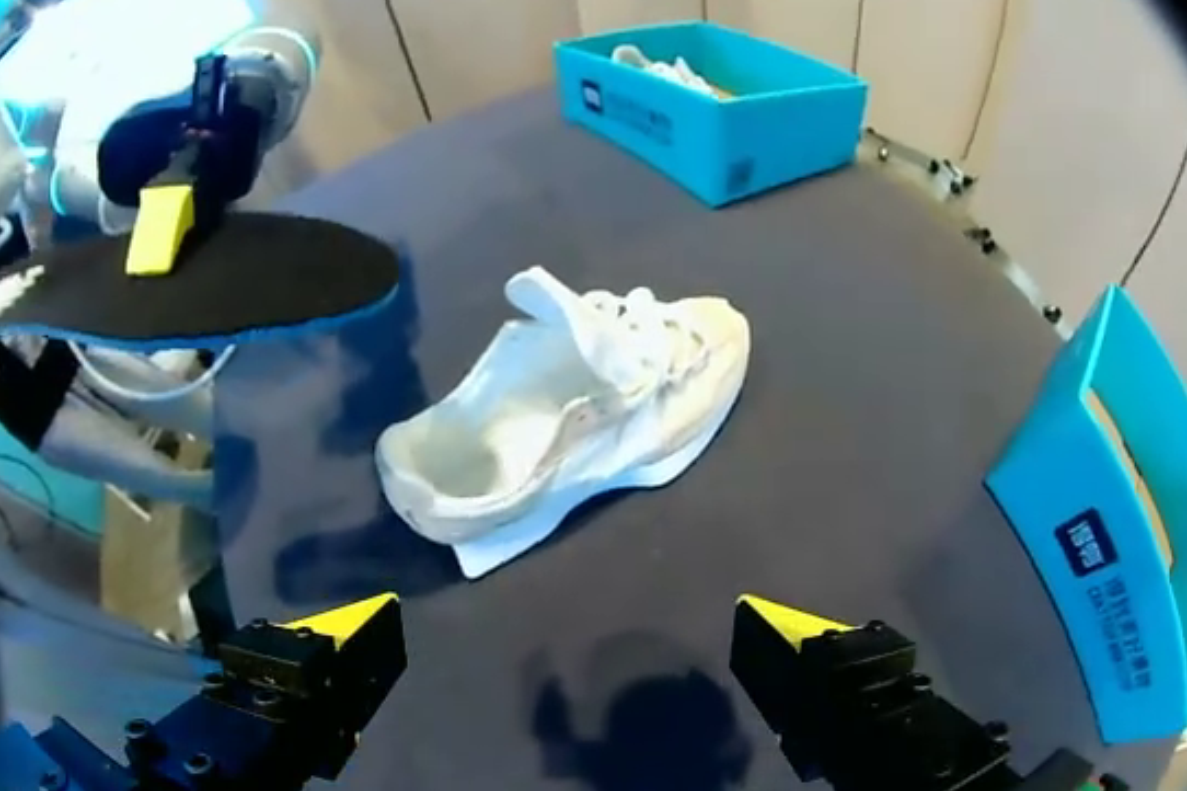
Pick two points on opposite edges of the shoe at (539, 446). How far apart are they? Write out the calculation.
True span ≈ 20.9 cm
Edges: (455, 548), (660, 300)
Span in pixels = √((660 - 455)² + (548 - 300)²) = 322 px
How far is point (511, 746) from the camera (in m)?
0.258
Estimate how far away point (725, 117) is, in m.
0.366
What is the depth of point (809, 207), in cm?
46.0
